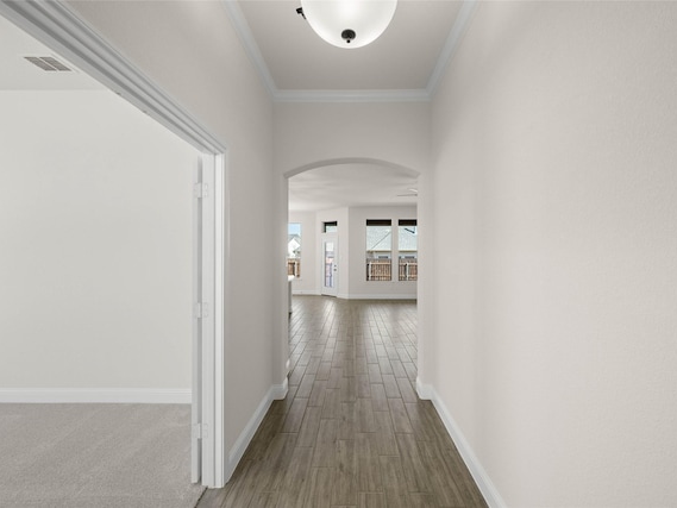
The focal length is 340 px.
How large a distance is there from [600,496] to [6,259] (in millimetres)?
4601

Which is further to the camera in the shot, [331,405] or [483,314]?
[331,405]

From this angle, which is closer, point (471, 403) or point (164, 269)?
point (471, 403)

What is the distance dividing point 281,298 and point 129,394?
1687 millimetres

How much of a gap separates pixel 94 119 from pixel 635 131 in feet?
13.3

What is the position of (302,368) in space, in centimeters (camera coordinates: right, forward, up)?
(-44, 423, -144)

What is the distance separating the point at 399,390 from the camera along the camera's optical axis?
3493 mm

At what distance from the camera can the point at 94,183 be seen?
130 inches

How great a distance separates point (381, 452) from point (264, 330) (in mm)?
1411

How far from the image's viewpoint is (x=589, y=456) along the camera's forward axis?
43.2 inches

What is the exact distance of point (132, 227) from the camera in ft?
10.8

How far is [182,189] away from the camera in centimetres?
331

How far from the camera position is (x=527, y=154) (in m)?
1.49

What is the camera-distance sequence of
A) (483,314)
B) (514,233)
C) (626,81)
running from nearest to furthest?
(626,81), (514,233), (483,314)

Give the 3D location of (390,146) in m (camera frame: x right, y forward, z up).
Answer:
(0.54, 3.38, 1.09)

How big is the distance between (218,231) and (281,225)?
4.54 feet

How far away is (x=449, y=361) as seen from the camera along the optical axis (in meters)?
2.71

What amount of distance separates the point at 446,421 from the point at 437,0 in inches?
122

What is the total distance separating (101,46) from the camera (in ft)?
3.62

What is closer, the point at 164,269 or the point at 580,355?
the point at 580,355

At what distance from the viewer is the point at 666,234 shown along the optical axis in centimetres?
82

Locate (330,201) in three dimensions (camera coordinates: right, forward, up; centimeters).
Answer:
(-23, 999, 156)

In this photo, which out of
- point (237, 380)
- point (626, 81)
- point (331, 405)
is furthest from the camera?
point (331, 405)
